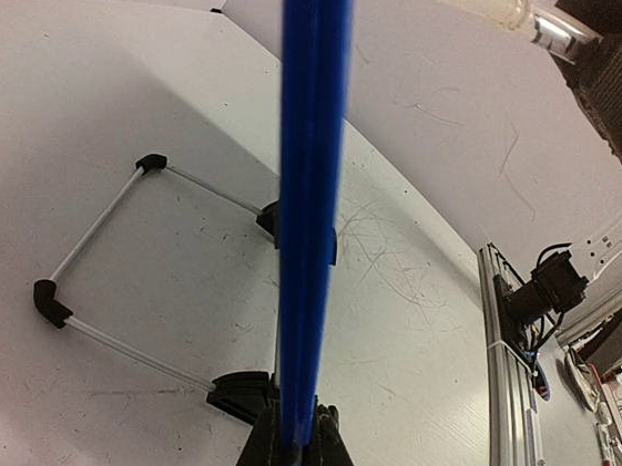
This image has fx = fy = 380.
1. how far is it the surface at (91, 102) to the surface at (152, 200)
112 mm
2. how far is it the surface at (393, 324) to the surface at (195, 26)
519 mm
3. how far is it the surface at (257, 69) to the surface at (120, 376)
521 mm
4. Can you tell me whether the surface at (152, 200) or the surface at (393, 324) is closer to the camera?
the surface at (152, 200)
